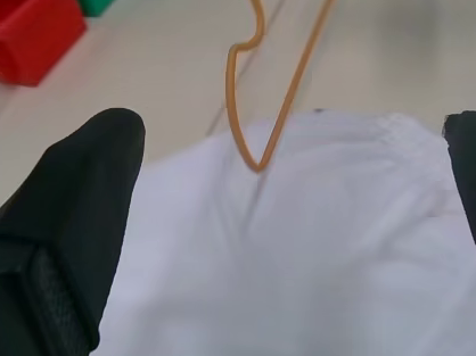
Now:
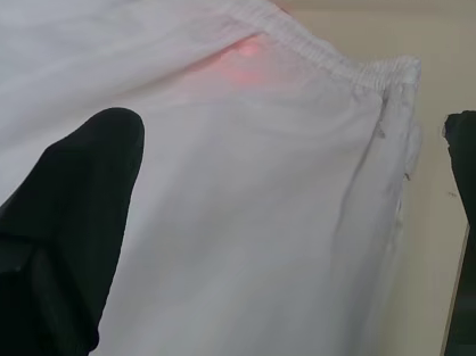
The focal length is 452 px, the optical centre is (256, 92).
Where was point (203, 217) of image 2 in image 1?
out of view
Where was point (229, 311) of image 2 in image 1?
out of view
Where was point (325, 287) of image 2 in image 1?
out of view
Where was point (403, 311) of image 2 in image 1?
out of view
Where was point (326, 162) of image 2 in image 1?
out of view
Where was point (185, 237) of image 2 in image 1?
out of view
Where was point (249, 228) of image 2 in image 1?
out of view
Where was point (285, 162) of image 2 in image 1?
out of view
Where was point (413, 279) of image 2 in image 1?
out of view
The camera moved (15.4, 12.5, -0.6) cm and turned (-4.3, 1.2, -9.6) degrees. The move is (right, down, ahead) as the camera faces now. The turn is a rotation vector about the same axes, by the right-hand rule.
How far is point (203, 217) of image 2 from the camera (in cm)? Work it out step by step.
Match in image 1: out of view, so can't triangulate
Depth: about 19.7 cm
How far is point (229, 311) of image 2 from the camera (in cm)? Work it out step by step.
Match in image 1: out of view, so can't triangulate
Depth: about 17.3 cm
